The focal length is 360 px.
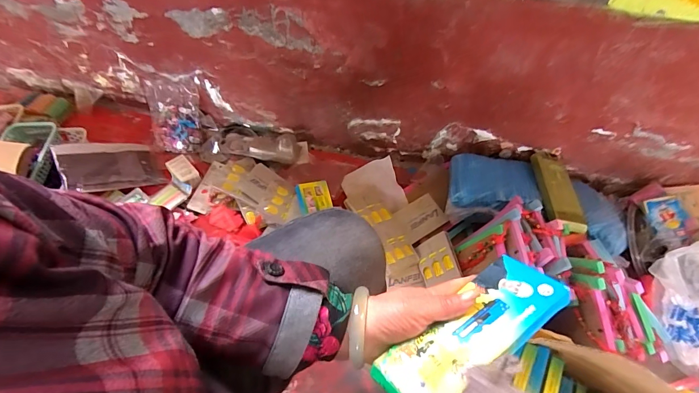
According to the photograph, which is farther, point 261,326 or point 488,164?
point 488,164

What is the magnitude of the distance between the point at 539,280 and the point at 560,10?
52.2cm

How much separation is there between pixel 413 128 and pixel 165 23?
0.642 m

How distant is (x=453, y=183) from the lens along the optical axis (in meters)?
0.885

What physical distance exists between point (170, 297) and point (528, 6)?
27.69 inches

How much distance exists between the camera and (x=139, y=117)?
44.64 inches

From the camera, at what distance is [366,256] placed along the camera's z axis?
40.7 cm

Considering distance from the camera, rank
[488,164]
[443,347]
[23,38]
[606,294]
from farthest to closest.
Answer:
1. [23,38]
2. [488,164]
3. [606,294]
4. [443,347]

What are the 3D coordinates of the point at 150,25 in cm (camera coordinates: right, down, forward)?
(-47.3, -40.5, 85.9)

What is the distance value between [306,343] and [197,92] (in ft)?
2.945

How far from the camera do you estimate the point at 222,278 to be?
0.325 metres

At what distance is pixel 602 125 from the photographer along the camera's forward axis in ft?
2.658

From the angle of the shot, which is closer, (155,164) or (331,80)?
(331,80)

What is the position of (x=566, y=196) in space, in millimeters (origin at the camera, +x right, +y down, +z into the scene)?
(494, -1, 823)

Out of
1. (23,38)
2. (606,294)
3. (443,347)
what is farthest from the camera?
(23,38)

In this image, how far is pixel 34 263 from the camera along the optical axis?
17.0cm

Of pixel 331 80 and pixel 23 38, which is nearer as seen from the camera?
pixel 331 80

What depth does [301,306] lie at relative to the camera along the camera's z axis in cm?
32.5

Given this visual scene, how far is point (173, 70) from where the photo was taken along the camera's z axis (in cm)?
96.8

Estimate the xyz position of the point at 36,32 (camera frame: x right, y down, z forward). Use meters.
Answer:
(-0.848, -0.443, 0.981)

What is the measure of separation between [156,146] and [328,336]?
937 millimetres

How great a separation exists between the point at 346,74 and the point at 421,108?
7.76 inches

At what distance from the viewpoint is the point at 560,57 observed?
2.280ft
